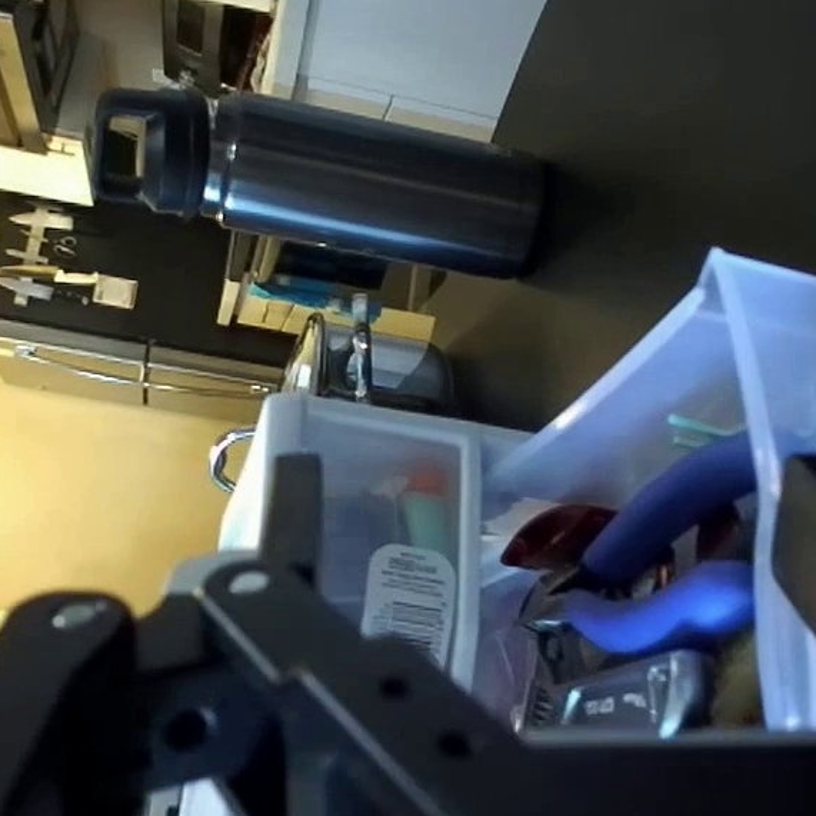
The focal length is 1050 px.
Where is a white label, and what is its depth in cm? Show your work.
Pixel: (412, 573)
Edge pixels: (364, 597), (452, 610)
Size in the image = √((452 − 364)² + (610 − 597)²) = 89 px
Real size ≈ 2.7 cm
Distance from the camera = focal length × real size / size in the image = 1050 × 2.7 / 89 = 31.9 cm
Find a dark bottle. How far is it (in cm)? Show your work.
Pixel: (310, 173)
Edge pixels: (302, 241), (328, 110)
Size in the image = √((328 − 302)² + (241 − 110)²) = 134 px
Real size ≈ 8.1 cm
Distance from the camera = focal length × real size / size in the image = 1050 × 8.1 / 134 = 63.5 cm
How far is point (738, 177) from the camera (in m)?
0.40
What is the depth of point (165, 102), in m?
0.63
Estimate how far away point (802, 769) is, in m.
0.09
